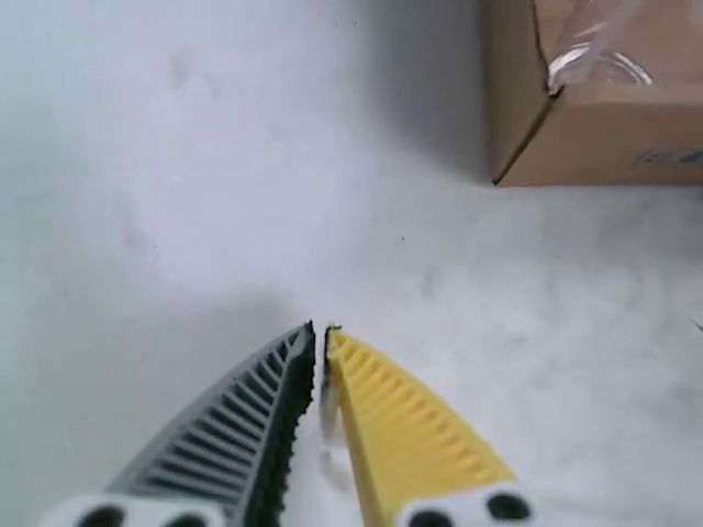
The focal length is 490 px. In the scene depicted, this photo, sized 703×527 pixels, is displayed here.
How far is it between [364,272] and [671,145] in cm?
8.6

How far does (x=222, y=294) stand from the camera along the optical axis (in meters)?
0.15

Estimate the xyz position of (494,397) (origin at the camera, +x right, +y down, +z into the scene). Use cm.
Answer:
(4.0, 3.7, 14.1)

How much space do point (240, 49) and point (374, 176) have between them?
0.217ft

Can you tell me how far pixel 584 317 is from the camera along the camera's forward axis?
0.473ft

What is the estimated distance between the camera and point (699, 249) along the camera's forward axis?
0.481 ft

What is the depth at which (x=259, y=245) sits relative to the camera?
6.13 inches

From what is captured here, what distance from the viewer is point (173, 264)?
156mm

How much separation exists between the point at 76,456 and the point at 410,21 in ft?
0.57

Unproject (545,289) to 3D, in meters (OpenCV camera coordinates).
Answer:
(0.057, 0.007, 0.147)

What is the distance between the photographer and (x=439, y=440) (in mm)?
95

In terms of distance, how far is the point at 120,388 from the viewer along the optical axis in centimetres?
14.9

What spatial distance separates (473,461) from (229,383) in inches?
2.05

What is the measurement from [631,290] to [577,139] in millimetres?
52

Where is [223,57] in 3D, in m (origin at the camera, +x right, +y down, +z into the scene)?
(-0.044, -0.072, 0.171)

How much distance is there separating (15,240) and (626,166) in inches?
7.36

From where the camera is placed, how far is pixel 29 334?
154mm

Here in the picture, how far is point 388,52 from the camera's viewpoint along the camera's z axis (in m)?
0.17
